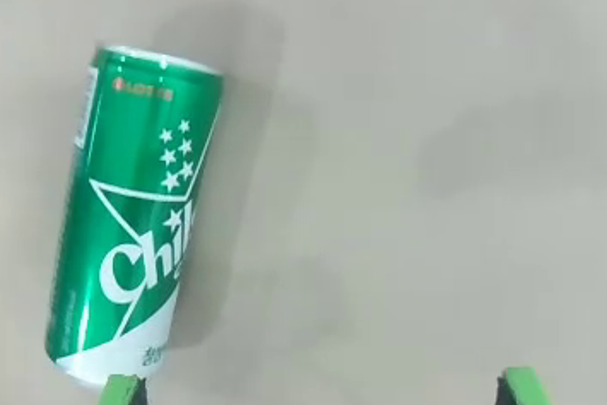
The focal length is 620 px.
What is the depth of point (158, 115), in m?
0.215
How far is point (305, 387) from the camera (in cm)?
27.0
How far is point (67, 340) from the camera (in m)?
0.231
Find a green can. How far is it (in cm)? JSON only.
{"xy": [149, 115], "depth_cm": 21.4}
